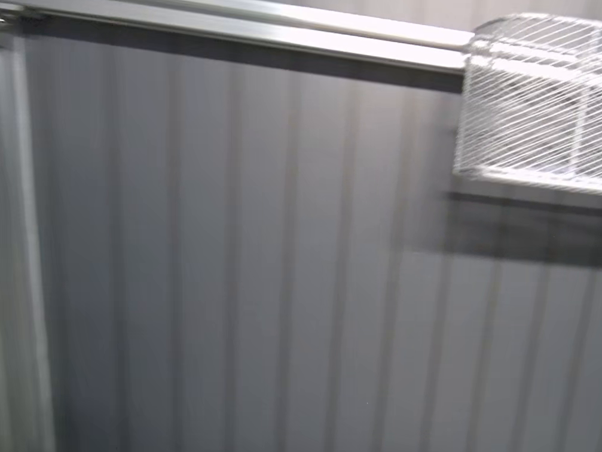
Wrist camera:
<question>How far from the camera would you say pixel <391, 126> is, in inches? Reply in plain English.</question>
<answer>The estimated depth of pixel <391, 126> from the camera is 15.6 inches.</answer>
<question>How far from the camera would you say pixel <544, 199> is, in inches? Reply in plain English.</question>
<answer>The estimated depth of pixel <544, 199> from the camera is 15.0 inches.</answer>
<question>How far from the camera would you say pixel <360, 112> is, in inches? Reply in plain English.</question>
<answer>The estimated depth of pixel <360, 112> from the camera is 15.7 inches.</answer>
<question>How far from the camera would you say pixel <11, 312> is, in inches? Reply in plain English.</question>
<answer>The estimated depth of pixel <11, 312> from the camera is 18.1 inches.</answer>
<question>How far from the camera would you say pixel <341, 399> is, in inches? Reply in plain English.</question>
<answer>The estimated depth of pixel <341, 399> from the camera is 17.4 inches.</answer>
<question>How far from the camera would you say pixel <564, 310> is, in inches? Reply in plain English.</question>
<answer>The estimated depth of pixel <564, 310> from the camera is 15.4 inches.</answer>
